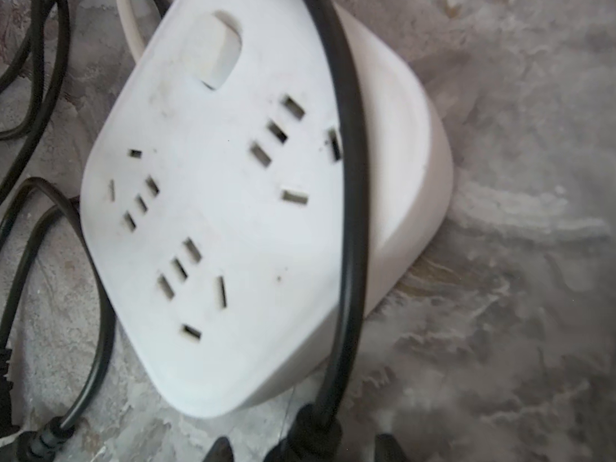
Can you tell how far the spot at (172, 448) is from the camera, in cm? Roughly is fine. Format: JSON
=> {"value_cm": 13}
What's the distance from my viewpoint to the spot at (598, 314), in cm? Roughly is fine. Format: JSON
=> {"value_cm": 8}
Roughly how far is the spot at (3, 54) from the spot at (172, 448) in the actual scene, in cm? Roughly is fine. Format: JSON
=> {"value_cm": 26}
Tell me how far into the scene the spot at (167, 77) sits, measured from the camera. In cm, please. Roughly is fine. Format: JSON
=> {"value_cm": 11}
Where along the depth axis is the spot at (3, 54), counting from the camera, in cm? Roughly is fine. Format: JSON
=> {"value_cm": 24}
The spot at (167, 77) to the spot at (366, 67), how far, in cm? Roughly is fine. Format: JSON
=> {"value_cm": 6}
